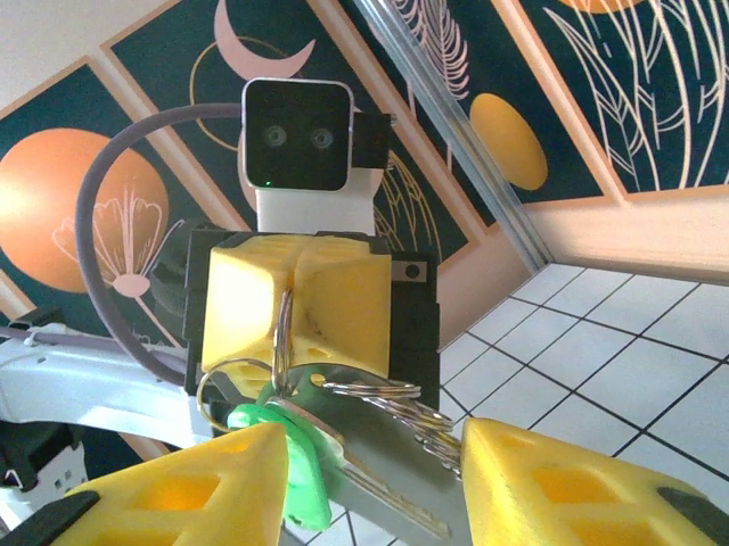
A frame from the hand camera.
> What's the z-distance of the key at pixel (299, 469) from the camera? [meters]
0.108 meters
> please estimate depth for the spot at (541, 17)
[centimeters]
50.2 centimeters
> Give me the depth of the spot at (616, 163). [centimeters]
54.9 centimeters
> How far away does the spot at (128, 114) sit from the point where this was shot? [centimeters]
72.0 centimeters
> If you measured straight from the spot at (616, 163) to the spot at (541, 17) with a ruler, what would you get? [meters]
0.194 meters
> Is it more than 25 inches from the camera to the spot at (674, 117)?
no
